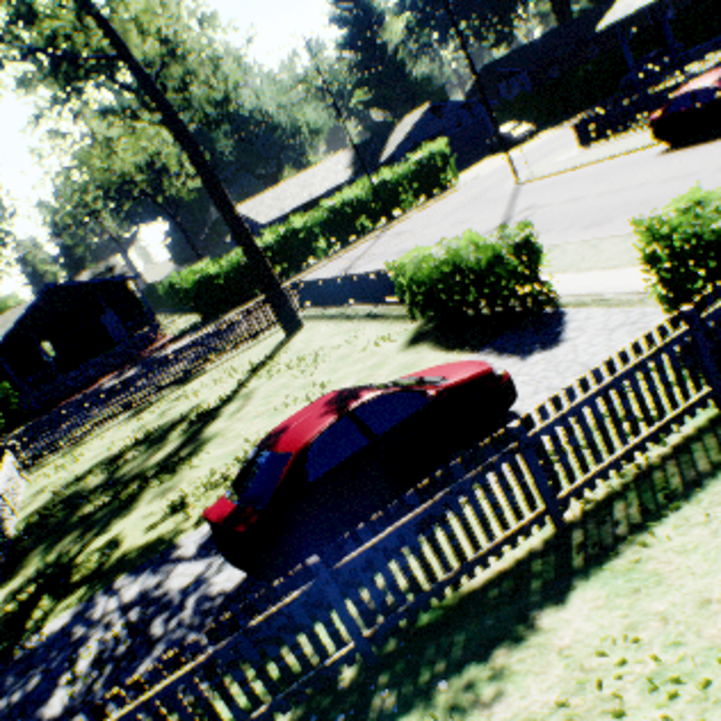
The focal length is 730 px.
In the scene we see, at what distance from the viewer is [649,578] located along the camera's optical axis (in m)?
6.49

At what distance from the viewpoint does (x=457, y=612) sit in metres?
7.26

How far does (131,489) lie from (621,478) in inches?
508

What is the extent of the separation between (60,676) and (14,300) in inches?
2691

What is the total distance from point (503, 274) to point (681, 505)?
7.98 m

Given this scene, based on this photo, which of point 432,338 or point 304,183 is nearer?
point 432,338

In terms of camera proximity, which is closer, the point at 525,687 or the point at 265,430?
the point at 525,687

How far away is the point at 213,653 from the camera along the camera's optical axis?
6508 millimetres

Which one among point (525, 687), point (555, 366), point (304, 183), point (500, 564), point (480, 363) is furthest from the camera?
point (304, 183)

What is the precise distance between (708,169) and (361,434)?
14982 mm

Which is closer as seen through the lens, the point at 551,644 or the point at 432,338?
the point at 551,644

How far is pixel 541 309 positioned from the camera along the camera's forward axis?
14978mm

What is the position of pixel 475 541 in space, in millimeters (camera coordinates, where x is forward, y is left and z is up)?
(7548, -1199, -1923)

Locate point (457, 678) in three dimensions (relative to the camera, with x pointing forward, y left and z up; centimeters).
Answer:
(637, -87, -287)

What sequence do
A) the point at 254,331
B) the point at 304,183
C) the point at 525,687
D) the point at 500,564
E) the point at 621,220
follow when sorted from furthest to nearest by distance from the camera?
the point at 304,183 → the point at 254,331 → the point at 621,220 → the point at 500,564 → the point at 525,687

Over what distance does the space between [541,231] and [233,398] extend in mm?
10668

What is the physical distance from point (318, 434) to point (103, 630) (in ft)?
15.7

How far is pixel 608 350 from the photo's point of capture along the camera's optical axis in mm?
11788

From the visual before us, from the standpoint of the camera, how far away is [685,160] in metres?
22.4

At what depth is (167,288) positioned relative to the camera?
7386 centimetres

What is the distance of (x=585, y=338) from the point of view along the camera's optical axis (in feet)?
41.8

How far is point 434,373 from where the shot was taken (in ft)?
36.6

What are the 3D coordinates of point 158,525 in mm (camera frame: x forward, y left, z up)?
(14120, 4011, -3322)
